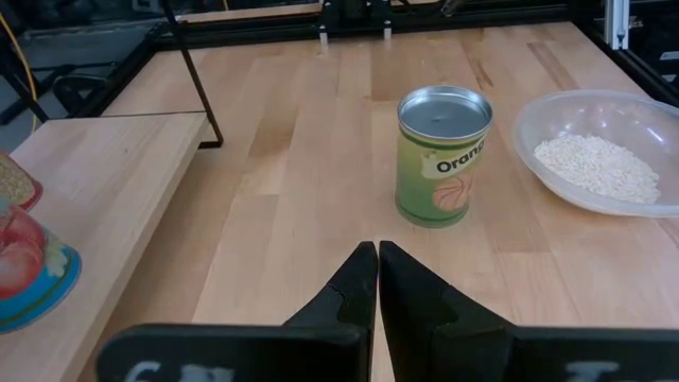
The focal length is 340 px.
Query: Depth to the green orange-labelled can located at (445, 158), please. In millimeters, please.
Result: 245 millimeters
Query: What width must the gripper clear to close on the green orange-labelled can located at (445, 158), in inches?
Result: 2.4 inches
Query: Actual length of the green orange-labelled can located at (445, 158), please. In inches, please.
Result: 4.4 inches
